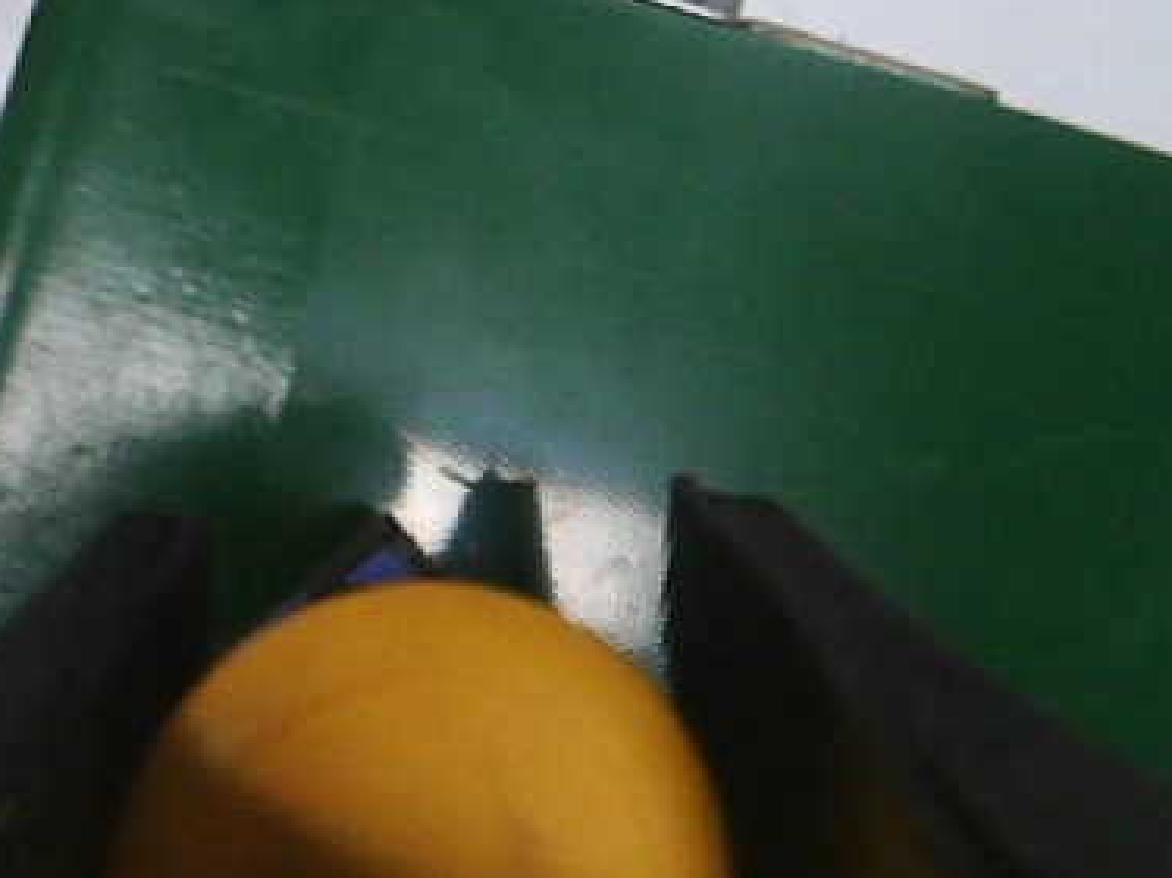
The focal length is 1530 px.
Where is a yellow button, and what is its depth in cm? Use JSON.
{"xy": [415, 838], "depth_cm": 9.1}
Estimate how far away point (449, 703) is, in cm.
9.5
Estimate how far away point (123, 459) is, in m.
0.165
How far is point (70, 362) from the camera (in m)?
0.166
